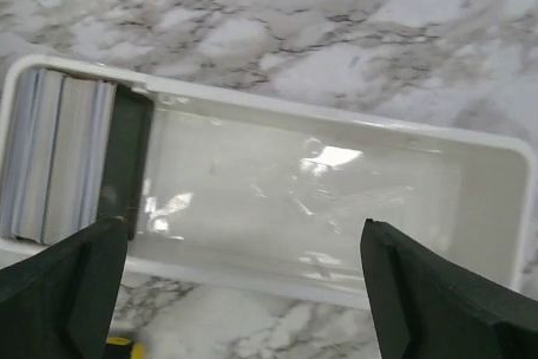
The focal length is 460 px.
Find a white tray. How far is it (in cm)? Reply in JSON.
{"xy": [263, 188], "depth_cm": 28.4}
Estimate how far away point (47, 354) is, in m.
0.10
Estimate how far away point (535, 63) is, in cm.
29.5
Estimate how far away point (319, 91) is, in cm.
29.1
